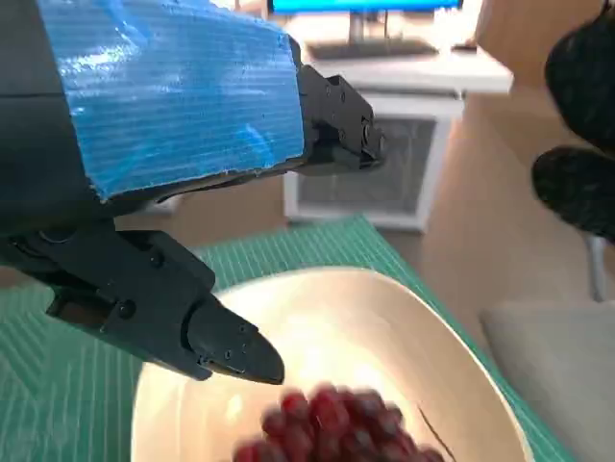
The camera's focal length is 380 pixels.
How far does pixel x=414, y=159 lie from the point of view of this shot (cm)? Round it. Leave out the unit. 155
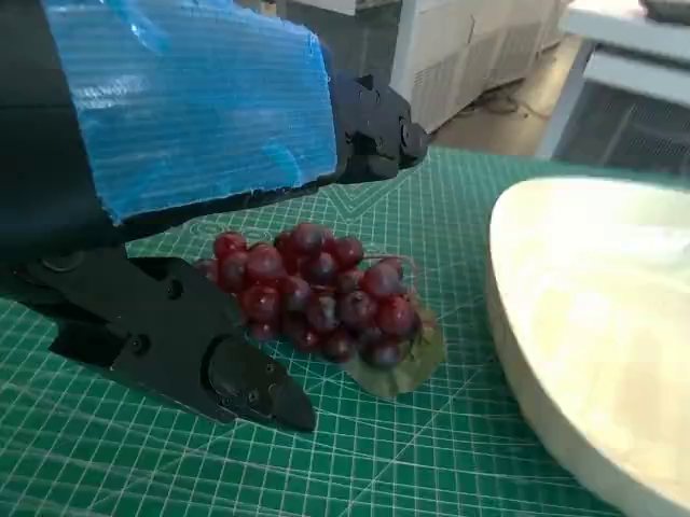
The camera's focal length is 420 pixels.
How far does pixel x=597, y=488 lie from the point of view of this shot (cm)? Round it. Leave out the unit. 18
